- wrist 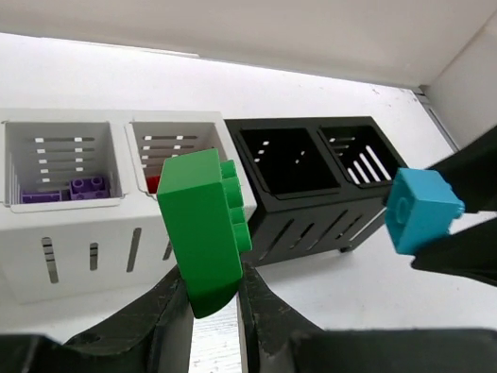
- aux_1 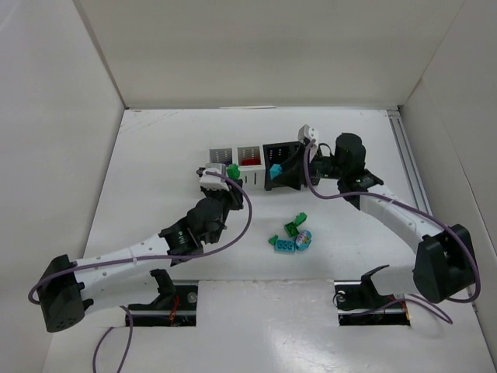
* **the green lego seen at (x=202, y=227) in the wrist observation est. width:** 2.5 centimeters
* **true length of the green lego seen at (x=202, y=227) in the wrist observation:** 5.2 centimeters
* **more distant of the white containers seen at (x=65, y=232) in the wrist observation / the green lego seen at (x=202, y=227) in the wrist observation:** the white containers
